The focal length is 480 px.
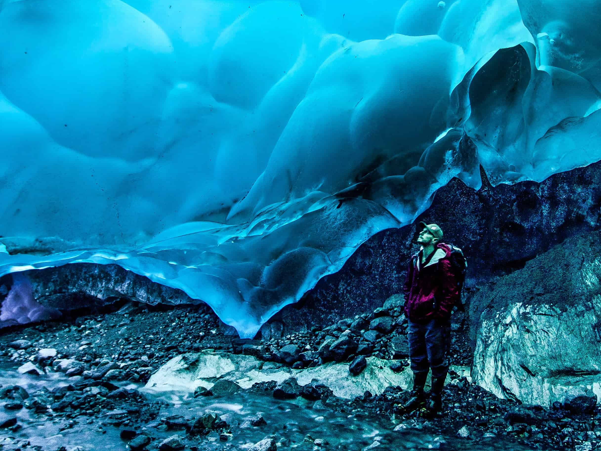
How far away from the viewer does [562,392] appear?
343 centimetres

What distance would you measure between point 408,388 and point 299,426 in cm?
106

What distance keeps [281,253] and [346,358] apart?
1.39 metres

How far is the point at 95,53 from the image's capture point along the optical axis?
4.04 m

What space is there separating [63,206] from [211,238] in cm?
130

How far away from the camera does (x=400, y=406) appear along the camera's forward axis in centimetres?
382

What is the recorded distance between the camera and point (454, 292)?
356 centimetres

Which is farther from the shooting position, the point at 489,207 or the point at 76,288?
the point at 76,288

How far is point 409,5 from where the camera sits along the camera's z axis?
358 centimetres

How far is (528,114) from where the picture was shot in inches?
146

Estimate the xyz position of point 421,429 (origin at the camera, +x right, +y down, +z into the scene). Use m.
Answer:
(0.92, 1.48, 3.43)

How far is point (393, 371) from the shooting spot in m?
4.28

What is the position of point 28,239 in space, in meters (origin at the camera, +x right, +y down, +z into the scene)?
(-2.40, 0.10, 4.94)

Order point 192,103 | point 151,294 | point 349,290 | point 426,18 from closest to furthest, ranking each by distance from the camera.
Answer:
point 426,18 < point 192,103 < point 349,290 < point 151,294

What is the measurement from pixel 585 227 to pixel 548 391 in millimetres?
1490

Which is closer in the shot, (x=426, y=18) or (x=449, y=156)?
(x=426, y=18)

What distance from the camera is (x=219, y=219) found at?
4723 mm

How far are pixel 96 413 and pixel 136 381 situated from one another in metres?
1.03

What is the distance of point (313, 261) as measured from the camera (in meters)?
5.34

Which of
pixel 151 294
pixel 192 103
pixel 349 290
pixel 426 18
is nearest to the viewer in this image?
pixel 426 18

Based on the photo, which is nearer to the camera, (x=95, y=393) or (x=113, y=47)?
(x=113, y=47)

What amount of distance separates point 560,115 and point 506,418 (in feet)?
7.98

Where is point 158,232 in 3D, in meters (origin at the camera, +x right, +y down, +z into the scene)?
(-1.26, 0.05, 4.86)
